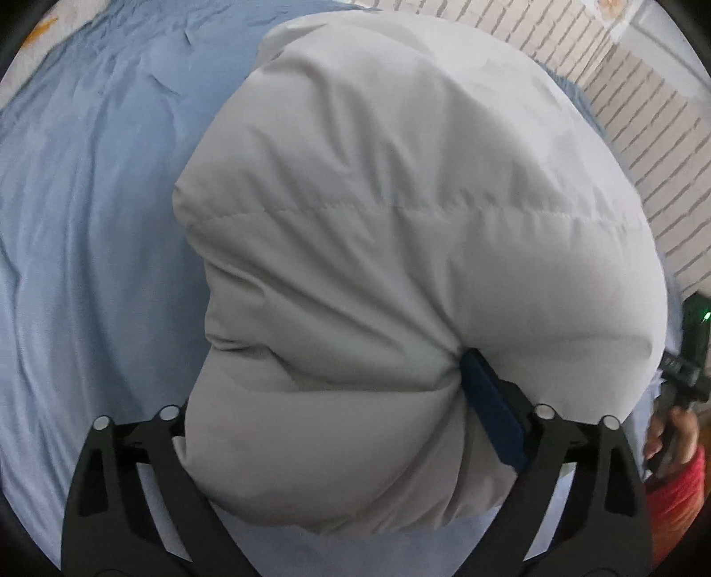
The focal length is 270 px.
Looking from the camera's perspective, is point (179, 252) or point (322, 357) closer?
point (322, 357)

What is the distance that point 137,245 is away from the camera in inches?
4.29

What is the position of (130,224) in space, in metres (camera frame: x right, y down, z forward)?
(-0.126, -0.036, 0.111)

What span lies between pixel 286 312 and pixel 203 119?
0.604ft

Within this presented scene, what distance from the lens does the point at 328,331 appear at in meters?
0.081

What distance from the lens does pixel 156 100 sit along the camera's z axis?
14.9 centimetres

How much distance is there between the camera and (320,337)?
0.080 meters

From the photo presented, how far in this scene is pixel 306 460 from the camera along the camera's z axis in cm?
6.6

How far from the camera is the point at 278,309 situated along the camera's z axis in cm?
7.8

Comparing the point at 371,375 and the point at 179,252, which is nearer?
the point at 371,375

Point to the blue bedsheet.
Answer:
[88,222]

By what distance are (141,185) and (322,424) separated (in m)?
0.169

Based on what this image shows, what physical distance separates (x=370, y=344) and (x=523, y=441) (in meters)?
0.060

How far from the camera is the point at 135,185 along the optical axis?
120 mm

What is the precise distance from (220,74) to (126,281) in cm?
22.1

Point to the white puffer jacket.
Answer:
[400, 249]

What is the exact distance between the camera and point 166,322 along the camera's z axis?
104 mm

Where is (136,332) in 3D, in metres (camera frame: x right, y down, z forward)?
(-0.102, 0.021, 0.096)

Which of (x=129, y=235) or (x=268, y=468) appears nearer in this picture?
(x=268, y=468)
